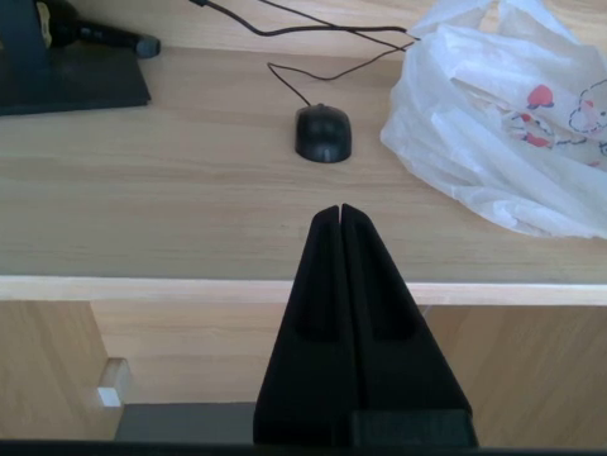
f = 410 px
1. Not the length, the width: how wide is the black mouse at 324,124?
My estimate is 5 centimetres.
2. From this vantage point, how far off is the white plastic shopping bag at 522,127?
Its depth is about 46 centimetres.
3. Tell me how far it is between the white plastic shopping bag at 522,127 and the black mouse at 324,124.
25 centimetres or so.
